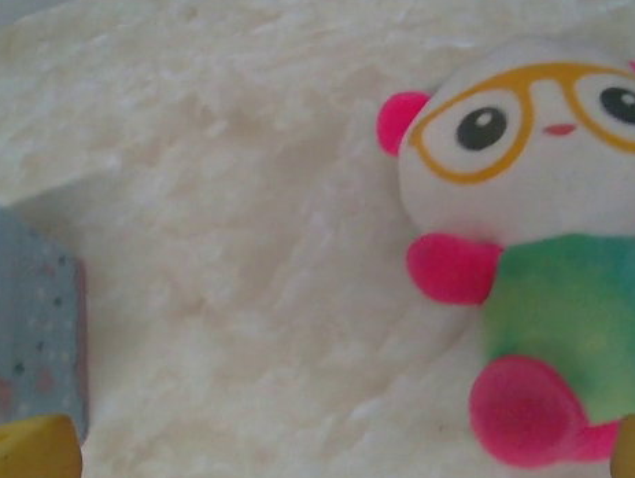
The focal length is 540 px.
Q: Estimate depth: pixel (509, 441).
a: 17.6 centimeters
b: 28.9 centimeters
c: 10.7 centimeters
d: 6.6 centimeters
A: a
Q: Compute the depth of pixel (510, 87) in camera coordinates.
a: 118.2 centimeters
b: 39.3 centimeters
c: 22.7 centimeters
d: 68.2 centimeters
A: c
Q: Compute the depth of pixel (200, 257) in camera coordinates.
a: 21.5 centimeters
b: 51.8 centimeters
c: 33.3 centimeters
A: c
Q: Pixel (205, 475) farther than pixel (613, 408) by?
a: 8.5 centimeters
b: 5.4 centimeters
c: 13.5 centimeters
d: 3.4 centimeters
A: a
